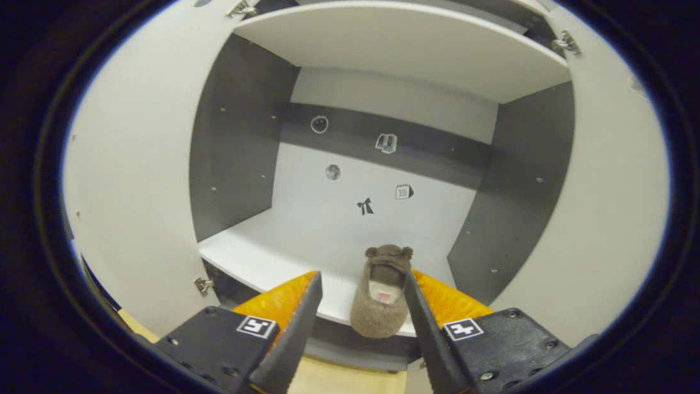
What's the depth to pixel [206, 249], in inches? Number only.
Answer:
11.5
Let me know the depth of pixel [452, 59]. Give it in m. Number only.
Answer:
0.211
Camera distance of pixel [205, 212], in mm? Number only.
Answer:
297
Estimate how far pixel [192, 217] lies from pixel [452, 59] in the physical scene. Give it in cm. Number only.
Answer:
50.8
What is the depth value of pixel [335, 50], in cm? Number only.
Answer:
28.1
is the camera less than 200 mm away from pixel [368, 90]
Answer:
no
